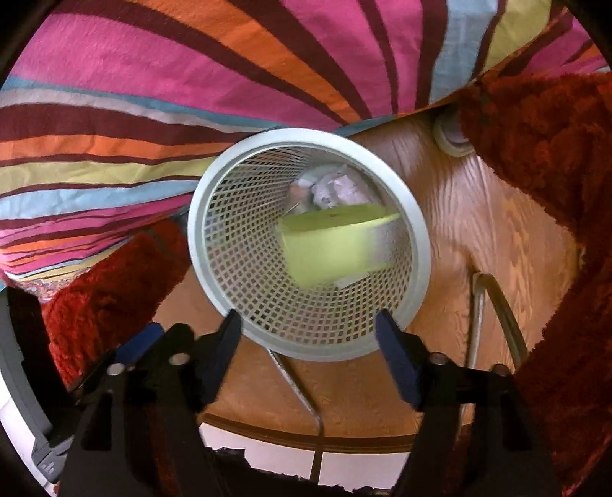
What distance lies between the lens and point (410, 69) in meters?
0.108

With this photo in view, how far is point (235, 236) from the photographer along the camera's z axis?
0.298 meters

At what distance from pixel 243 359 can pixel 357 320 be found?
1.758 feet

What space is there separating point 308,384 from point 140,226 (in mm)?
603

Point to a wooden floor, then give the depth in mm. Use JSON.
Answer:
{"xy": [478, 229], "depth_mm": 345}

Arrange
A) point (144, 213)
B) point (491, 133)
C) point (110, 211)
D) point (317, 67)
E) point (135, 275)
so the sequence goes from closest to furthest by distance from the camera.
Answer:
point (317, 67) → point (491, 133) → point (110, 211) → point (144, 213) → point (135, 275)

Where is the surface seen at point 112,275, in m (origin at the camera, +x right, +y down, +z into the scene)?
(-0.283, 0.033, 0.249)

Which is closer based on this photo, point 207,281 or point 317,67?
point 317,67

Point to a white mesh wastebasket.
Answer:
(417,245)

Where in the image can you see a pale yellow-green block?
(329,249)

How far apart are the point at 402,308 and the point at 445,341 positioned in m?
0.350

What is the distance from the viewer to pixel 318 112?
15.7 centimetres

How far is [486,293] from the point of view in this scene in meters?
0.369

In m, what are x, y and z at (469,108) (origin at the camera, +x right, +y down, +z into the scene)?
(0.166, -0.148, 0.165)

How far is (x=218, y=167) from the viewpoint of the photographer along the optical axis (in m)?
0.189

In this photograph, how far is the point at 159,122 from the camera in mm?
91

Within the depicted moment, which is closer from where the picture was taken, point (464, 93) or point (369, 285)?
point (464, 93)

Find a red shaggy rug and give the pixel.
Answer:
(555,153)

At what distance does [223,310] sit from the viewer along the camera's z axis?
0.268 meters

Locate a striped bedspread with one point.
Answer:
(153, 77)

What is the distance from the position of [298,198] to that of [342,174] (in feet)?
0.309

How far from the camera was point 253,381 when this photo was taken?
695 mm
